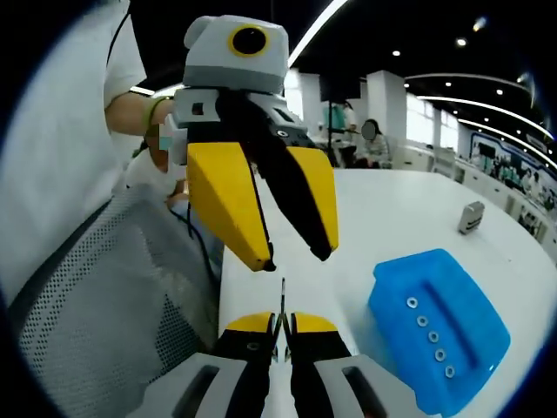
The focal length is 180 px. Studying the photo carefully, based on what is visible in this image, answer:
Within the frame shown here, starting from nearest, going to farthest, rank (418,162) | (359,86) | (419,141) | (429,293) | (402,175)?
(429,293) → (402,175) → (359,86) → (418,162) → (419,141)

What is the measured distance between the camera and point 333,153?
213.2 centimetres

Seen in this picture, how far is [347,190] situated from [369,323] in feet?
1.311

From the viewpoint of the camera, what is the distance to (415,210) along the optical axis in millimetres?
371

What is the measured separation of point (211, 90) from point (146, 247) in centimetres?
15.6

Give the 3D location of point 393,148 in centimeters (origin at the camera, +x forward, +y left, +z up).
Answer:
(190.4, -145.5, 96.5)

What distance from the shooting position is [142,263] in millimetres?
138

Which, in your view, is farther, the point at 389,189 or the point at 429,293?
the point at 389,189

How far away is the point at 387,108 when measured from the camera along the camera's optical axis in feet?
8.985

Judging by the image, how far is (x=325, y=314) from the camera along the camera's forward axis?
0.565 feet

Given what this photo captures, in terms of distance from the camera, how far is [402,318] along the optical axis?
0.111 m

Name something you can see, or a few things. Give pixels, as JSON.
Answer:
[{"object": "tweezers", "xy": [282, 306]}]

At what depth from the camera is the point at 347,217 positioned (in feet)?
1.163

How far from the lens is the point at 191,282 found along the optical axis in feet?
0.616

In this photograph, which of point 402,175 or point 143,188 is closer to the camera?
point 143,188

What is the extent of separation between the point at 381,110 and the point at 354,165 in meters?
2.172

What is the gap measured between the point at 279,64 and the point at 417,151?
137.11 inches

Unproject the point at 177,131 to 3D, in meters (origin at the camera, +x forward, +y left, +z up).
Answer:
(0.069, 0.049, 0.044)
